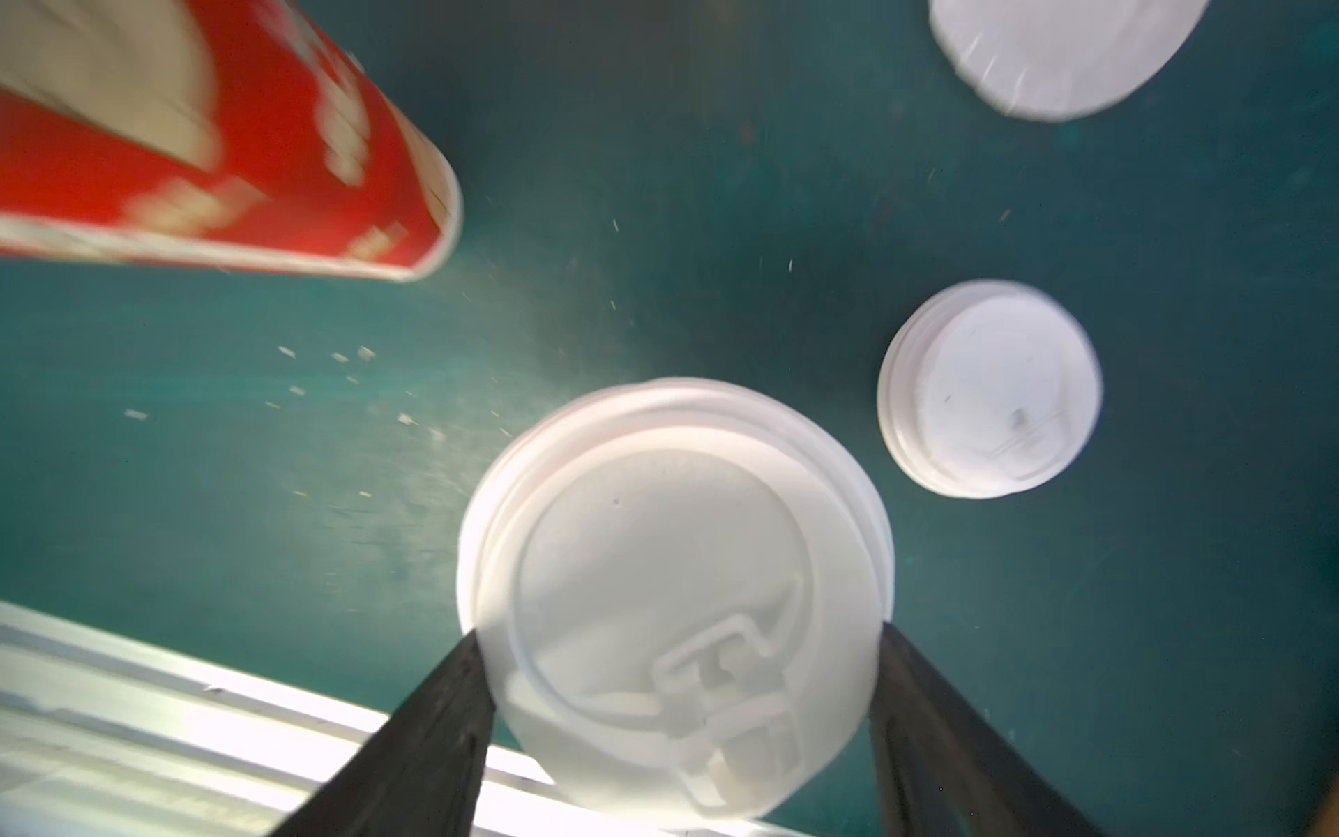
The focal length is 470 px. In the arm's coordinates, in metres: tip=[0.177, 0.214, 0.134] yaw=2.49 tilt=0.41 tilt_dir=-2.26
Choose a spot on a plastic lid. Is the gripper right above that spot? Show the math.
Plastic lid: pixel (653, 537)
Spot straight below the gripper: (671, 668)
Offset right in the picture ≈ -0.003 m
Offset up in the picture ≈ 0.028 m
Picture right, in the arm's axes = (cos(yaw), sin(yaw)) = (cos(2.49), sin(2.49)) = (-0.795, 0.606)
Picture up, in the arm's axes = (-sin(yaw), cos(yaw)) = (-0.606, -0.795)
Move = offset right · picture right + offset up · picture up = -0.003 · (-0.795, 0.606) + 0.028 · (-0.606, -0.795) = (-0.015, -0.024) m
New position = tip + move = (0.177, 0.214) + (-0.015, -0.024) = (0.162, 0.190) m
Length of the move = √((-0.015)² + (-0.024)²) = 0.028 m
Lined up (within 0.02 m)? 0.028 ≥ 0.02, so no
